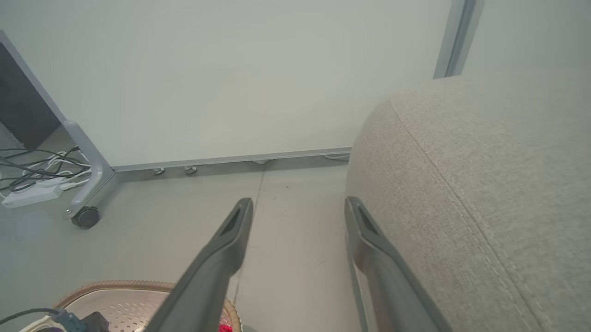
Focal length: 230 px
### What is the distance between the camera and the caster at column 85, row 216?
Approximately 60.8 centimetres.

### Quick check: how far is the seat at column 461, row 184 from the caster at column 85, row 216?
Just about 83.5 centimetres.

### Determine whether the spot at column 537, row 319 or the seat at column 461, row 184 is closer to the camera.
Pretty sure it's the spot at column 537, row 319.

